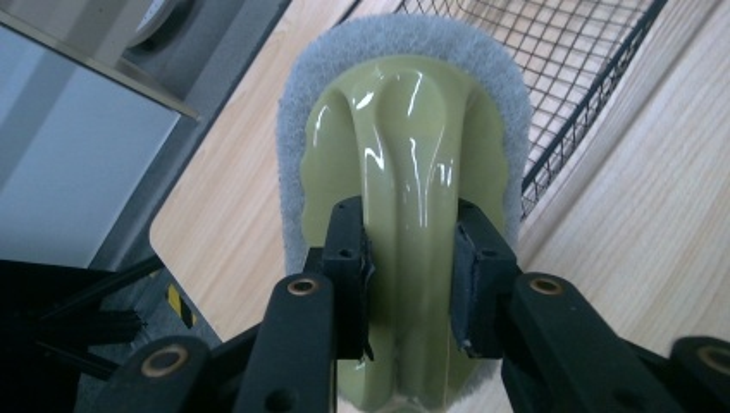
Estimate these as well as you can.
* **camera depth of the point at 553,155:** 26.8 centimeters.
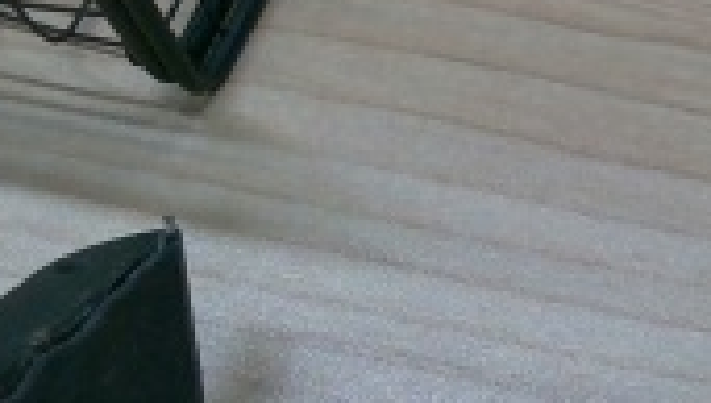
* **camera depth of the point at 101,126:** 12.4 centimeters.
